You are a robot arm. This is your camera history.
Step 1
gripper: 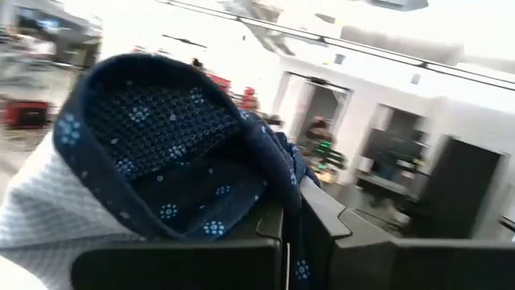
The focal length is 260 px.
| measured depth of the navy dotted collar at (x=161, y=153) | 8.5 cm |
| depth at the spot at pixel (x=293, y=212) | 8.4 cm |
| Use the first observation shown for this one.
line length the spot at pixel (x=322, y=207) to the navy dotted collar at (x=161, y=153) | 5.3 cm |
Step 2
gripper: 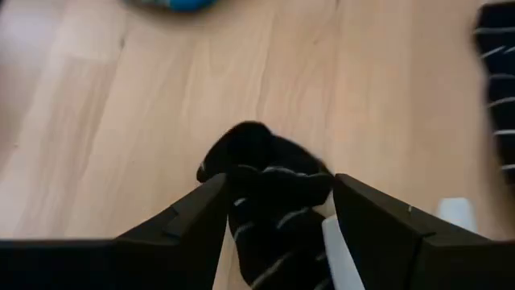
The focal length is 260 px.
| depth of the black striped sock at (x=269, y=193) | 14.0 cm |
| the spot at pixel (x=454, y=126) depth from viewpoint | 16.0 cm |
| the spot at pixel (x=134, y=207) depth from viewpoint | 14.9 cm |
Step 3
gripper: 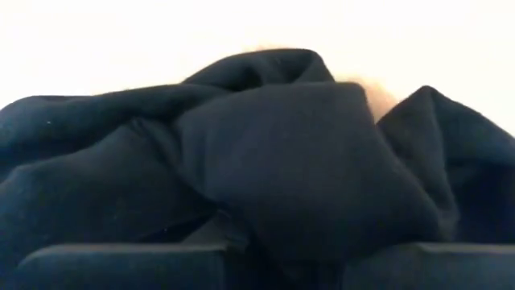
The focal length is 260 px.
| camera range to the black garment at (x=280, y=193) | 7.4 cm |
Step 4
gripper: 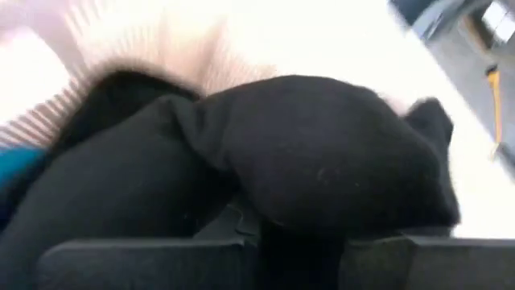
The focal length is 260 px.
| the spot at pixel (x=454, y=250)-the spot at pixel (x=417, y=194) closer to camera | the spot at pixel (x=454, y=250) |
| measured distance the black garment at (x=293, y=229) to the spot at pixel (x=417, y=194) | 3.4 cm |
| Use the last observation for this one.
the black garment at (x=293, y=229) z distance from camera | 7.1 cm |
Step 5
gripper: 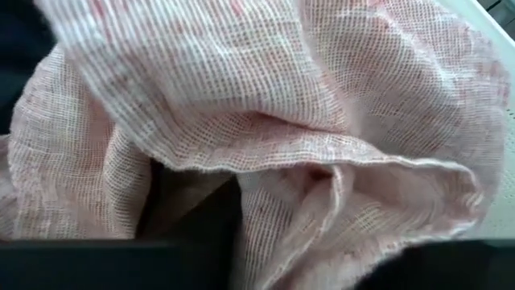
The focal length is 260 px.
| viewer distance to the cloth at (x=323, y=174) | 7.3 cm |
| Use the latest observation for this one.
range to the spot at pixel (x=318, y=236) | 6.4 cm |
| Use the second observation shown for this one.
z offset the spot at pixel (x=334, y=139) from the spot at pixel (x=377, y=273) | 8.1 cm |
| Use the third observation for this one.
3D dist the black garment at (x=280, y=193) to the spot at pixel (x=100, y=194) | 6.5 cm |
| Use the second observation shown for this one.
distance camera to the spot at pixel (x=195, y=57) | 17.0 cm |
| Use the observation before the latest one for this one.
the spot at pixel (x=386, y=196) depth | 6.7 cm |
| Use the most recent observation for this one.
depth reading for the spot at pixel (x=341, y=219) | 6.8 cm |
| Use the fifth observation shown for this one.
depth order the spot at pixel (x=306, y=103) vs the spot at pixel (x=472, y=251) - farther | the spot at pixel (x=306, y=103) |
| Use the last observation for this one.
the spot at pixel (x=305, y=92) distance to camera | 7.3 cm |
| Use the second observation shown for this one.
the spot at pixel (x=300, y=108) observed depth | 16.2 cm |
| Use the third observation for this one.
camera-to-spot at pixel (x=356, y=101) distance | 8.4 cm |
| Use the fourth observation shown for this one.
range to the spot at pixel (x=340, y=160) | 6.8 cm |
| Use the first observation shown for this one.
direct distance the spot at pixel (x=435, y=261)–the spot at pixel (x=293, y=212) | 5.1 cm |
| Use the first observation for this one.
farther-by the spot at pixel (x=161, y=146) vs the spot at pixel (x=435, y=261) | 5.0 cm |
